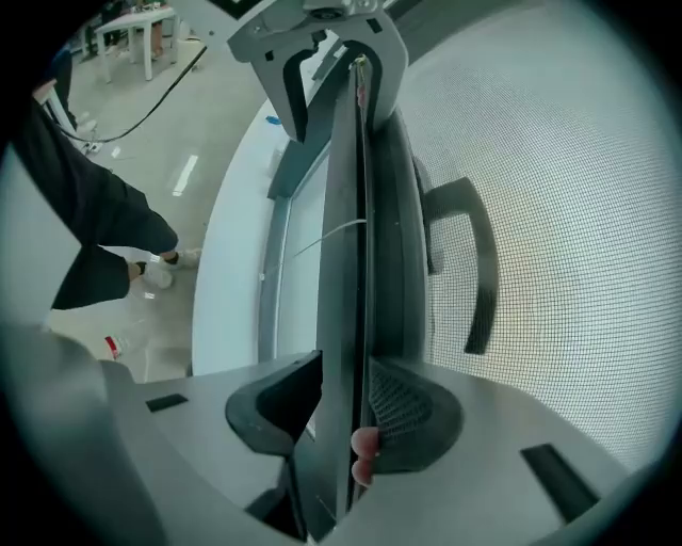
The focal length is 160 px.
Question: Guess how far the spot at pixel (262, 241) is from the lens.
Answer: 720 millimetres

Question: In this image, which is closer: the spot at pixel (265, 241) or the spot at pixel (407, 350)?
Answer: the spot at pixel (407, 350)

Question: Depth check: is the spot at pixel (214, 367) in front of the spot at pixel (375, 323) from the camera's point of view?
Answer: no

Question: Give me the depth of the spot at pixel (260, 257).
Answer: 709 millimetres

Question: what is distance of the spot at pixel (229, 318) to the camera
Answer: 613 millimetres

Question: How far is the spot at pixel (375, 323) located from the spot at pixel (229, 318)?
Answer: 747 millimetres

